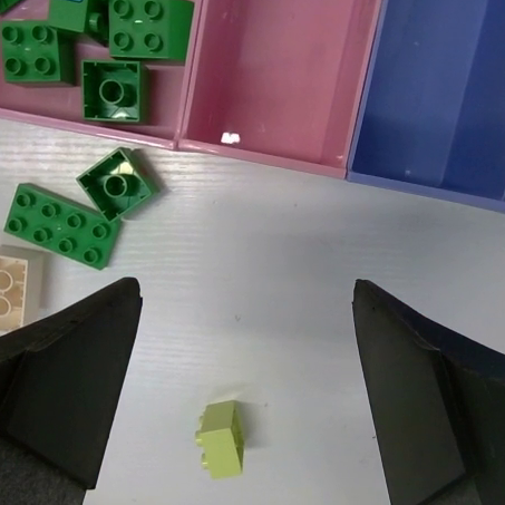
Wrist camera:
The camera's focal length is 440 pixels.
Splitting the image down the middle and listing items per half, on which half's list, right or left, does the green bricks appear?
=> left
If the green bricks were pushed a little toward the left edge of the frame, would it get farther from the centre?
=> yes
